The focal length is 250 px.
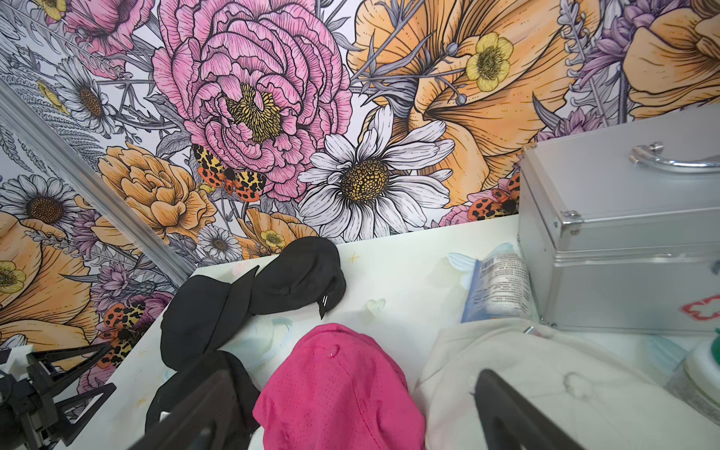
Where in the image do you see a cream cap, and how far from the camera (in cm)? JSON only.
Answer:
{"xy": [525, 374], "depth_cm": 18.5}

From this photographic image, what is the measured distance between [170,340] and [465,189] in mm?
611

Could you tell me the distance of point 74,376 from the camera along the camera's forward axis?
0.332 m

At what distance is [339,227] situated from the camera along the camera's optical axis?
572 mm

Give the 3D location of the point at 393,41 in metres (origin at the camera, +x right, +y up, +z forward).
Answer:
(0.058, 0.260, 0.362)

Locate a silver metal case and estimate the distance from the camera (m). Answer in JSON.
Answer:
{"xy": [623, 242], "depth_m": 0.219}

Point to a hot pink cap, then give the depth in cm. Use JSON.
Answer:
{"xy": [339, 389], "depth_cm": 25.8}

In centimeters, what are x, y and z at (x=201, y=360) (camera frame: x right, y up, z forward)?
(-22.8, -17.5, 37.8)

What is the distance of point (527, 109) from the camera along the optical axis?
386 millimetres

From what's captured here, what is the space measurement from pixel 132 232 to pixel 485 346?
31.24 inches

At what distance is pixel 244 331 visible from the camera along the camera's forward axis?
0.494 meters

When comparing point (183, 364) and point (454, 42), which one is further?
point (183, 364)

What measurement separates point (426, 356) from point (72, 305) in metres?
0.711

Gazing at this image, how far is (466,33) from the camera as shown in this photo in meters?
0.343

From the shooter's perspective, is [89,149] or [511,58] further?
[89,149]

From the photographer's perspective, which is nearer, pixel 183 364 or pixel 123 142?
pixel 183 364

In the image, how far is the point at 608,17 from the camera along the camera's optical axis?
31.3 cm

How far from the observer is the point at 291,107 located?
429 mm

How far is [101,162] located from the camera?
0.551 metres

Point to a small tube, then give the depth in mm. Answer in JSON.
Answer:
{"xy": [500, 288], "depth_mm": 340}

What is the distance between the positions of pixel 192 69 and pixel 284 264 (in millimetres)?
340
